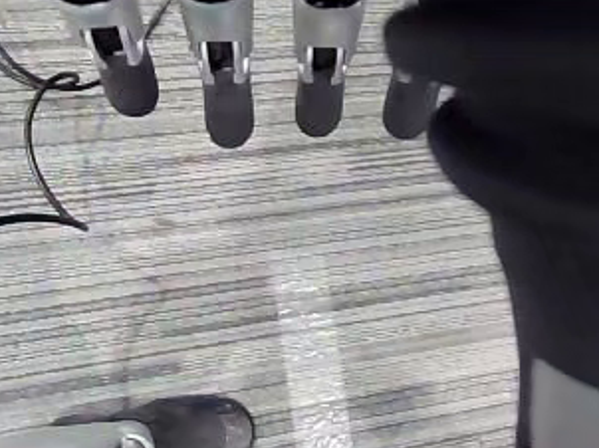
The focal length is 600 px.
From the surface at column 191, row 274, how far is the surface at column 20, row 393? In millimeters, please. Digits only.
186

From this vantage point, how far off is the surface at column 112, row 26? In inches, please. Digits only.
5.7

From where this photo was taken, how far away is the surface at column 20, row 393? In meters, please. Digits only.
0.558

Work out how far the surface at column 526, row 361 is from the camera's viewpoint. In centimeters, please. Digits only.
7.8

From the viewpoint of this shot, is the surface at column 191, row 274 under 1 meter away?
yes

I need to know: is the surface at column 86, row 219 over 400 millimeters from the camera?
yes

